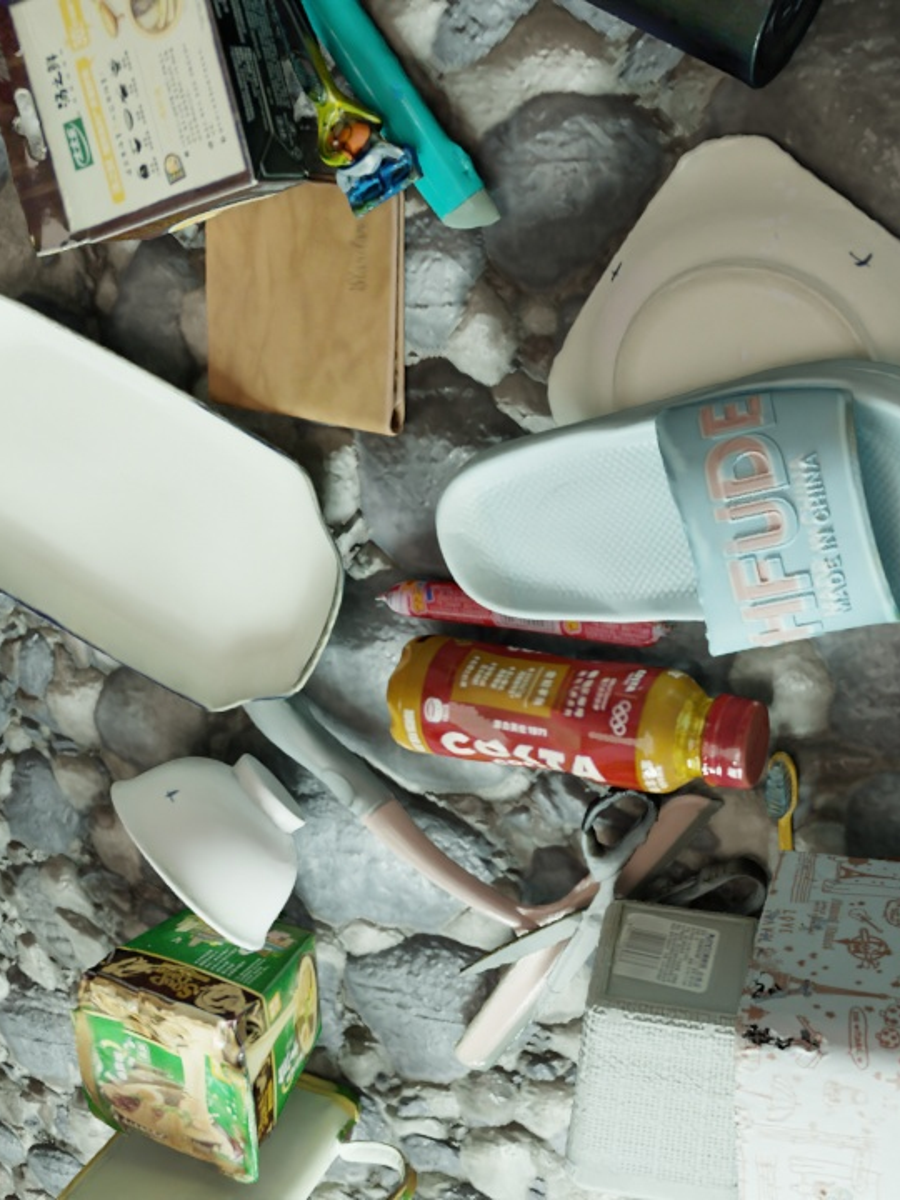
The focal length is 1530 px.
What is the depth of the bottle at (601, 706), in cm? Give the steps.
Edge pixels: (387, 691), (770, 746)
Actual span ≈ 17.9 cm
Apparent span = sqrt((770 - 387)^2 + (746 - 691)^2) = 387 px
Distance = focal length * actual span / apparent span = 1530 * 17.9 / 387 = 70.8 cm
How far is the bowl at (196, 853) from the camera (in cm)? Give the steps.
Edge pixels: (114, 782), (260, 949)
Actual span ≈ 11.9 cm
Apparent span = sqrt((260 - 114)^2 + (949 - 782)^2) = 222 px
Distance = focal length * actual span / apparent span = 1530 * 11.9 / 222 = 82.0 cm
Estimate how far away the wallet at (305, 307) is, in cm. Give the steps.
Edge pixels: (314, 181), (315, 423)
Actual span ≈ 11.2 cm
Apparent span = sqrt((315 - 314)^2 + (423 - 181)^2) = 242 px
Distance = focal length * actual span / apparent span = 1530 * 11.2 / 242 = 70.8 cm
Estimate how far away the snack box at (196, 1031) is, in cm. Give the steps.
Edge pixels: (194, 914), (194, 1158)
Actual span ≈ 13.9 cm
Apparent span = 1158 - 914 = 244 px
Distance = focal length * actual span / apparent span = 1530 * 13.9 / 244 = 87.2 cm
